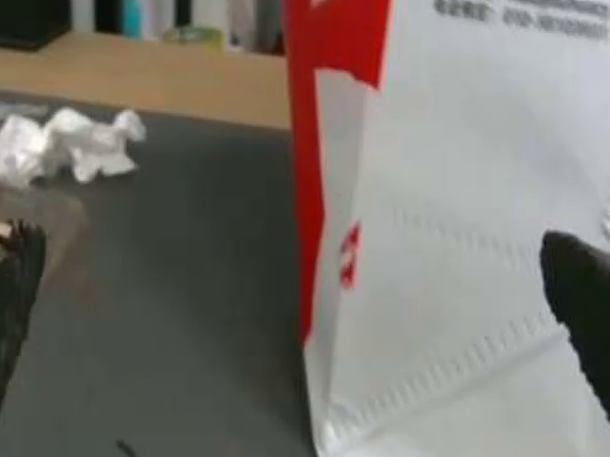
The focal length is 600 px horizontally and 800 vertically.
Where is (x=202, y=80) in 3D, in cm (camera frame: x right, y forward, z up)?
(-11.5, 66.7, 12.4)

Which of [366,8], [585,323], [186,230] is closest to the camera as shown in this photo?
[585,323]

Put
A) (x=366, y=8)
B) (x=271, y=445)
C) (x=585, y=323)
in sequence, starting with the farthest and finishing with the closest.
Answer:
(x=271, y=445) > (x=366, y=8) > (x=585, y=323)

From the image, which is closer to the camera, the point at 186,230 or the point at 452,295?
the point at 452,295

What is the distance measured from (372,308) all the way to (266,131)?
35.1 centimetres

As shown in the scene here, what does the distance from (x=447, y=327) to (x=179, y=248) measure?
219mm

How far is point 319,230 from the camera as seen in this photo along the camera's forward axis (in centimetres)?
26.3

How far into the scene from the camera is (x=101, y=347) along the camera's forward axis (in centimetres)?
32.1

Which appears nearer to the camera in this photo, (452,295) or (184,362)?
(452,295)

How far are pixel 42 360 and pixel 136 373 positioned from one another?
5.1 cm

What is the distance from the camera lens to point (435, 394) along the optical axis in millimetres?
251

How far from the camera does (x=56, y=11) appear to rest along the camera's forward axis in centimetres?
80.4

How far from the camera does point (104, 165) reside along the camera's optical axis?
18.44 inches

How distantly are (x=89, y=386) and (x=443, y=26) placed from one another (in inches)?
8.36

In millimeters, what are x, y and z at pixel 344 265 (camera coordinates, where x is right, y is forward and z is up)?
(16, 249, -12)

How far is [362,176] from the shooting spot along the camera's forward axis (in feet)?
0.779

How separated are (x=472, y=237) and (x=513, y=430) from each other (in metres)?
0.063

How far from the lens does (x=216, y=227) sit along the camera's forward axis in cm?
43.5

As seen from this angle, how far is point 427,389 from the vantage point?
0.252 metres

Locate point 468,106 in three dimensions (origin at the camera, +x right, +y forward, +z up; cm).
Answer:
(5.8, 22.1, 3.2)

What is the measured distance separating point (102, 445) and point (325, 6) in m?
0.179

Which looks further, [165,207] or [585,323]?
[165,207]

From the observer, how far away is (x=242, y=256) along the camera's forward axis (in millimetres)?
411
